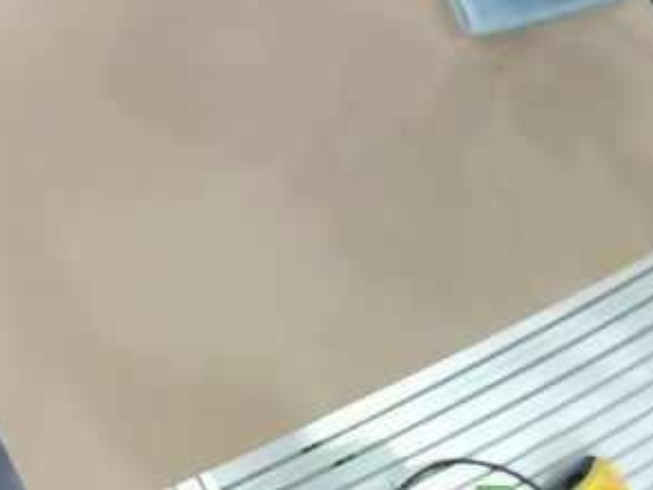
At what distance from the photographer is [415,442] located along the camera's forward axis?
0.878m

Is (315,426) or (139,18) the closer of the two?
(139,18)

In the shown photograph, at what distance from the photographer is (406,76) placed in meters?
0.735

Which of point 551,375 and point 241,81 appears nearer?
point 241,81

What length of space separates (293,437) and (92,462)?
0.237 metres

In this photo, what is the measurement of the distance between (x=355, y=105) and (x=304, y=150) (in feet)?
0.205

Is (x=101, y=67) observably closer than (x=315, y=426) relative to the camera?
Yes

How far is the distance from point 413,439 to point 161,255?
0.357 metres

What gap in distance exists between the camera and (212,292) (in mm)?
727

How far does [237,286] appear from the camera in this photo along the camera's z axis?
728 millimetres

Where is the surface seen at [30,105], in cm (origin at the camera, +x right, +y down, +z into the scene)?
(-27.5, -13.4, 71.6)

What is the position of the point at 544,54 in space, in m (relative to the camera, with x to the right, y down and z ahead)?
(0.210, -0.182, 0.742)

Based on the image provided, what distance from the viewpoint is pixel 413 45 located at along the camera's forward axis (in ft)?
2.410

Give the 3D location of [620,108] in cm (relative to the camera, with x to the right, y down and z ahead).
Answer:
(28.7, -13.4, 74.6)

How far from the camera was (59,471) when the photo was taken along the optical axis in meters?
0.720

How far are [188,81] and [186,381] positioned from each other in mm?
276

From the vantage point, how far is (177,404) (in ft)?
2.382

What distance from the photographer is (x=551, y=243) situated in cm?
74.3

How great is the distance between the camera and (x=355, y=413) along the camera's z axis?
87.4 centimetres

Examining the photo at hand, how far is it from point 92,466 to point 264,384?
183mm

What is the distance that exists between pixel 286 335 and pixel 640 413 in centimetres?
45.5
